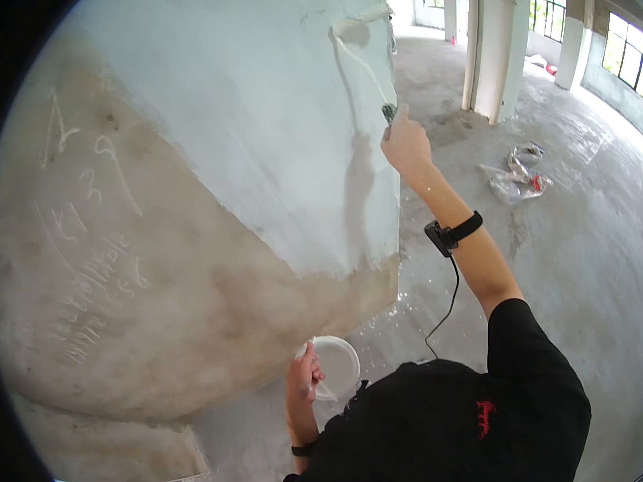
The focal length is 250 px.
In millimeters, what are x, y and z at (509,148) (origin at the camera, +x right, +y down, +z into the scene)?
(1959, -1045, 1949)

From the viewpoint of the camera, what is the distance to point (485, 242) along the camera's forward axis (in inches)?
12.52

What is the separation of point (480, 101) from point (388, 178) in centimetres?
282.3

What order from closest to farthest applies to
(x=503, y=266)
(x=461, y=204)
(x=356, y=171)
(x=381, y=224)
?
(x=503, y=266) → (x=461, y=204) → (x=356, y=171) → (x=381, y=224)

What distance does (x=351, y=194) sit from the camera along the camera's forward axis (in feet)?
2.10

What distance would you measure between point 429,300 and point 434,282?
146 mm

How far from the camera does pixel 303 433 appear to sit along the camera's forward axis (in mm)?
364

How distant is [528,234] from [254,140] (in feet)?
6.90

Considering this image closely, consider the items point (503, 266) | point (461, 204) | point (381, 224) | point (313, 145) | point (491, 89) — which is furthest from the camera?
point (491, 89)

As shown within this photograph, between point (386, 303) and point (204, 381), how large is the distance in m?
1.16

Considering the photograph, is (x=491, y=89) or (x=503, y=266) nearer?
(x=503, y=266)

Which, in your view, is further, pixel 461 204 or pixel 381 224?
pixel 381 224

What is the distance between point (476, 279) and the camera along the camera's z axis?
333 mm

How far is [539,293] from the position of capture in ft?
3.88

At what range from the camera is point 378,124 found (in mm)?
516

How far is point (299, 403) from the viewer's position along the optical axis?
0.40 meters

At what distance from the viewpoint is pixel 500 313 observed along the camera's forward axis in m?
0.28

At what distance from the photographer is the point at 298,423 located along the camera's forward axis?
374 millimetres

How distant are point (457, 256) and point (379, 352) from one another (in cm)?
128.7

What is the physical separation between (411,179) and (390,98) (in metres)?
0.23

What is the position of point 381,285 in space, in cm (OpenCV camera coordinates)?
(30.6, 23.1, 123.4)

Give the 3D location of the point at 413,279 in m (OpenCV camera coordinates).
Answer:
(0.642, 0.272, 1.636)
